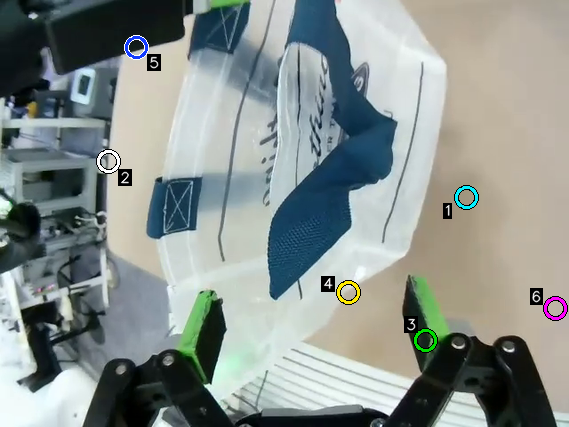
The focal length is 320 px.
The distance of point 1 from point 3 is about 31.1 cm.
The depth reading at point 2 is 60.5 cm.
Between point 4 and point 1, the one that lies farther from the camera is point 4.
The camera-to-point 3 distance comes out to 9.8 cm.
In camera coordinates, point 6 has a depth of 30.1 cm.
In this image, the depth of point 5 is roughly 11.5 cm.
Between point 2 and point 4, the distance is 54.5 cm.
